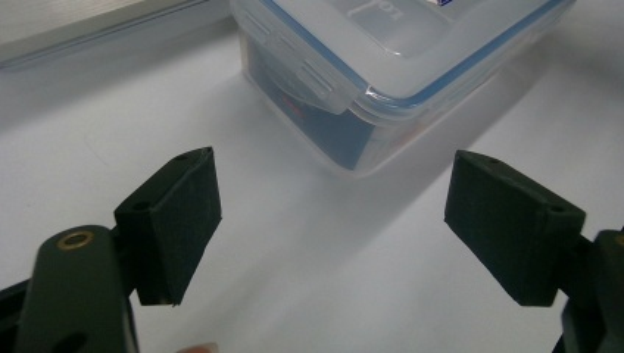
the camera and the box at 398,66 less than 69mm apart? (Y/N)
N

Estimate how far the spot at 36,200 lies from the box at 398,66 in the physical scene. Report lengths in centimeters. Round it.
My estimate is 18cm.

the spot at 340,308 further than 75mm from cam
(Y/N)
Y

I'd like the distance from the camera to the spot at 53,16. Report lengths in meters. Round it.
The camera is 0.19m from the spot at 53,16.

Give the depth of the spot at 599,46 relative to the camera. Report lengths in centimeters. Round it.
Estimated at 30cm.

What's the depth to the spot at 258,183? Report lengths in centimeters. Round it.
It's roughly 17cm from the lens.

